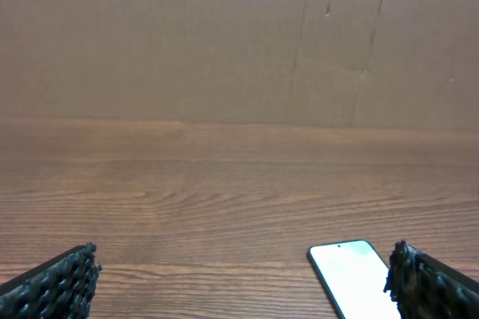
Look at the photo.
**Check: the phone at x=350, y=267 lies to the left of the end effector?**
No

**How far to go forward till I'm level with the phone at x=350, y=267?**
15 cm

